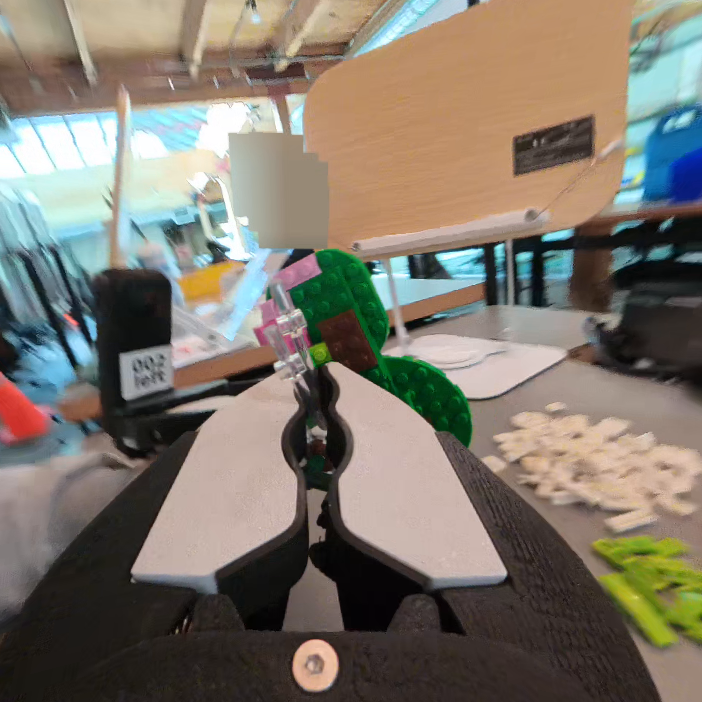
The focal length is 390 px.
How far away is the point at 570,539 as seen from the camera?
0.229 m

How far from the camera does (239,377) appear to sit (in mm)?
614

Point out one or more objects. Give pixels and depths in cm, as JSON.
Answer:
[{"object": "white stand", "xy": [525, 365], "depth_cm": 47.9}, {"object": "brown plate", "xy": [347, 336], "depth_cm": 14.8}]

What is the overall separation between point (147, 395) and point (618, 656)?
0.265 m

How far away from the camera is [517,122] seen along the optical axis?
449 millimetres

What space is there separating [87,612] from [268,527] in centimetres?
3.0

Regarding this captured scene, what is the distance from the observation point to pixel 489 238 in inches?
18.28

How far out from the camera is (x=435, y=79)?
0.479 metres

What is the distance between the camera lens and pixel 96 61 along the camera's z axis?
5.058 meters

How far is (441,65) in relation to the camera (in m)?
0.477

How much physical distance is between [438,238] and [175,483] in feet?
1.428

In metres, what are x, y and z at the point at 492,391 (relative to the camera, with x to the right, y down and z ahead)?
(0.146, 0.048, 0.428)

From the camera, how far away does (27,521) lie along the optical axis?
256 mm

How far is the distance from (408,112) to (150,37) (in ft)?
20.091

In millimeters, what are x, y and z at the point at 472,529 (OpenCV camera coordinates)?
(22, 33, 71)
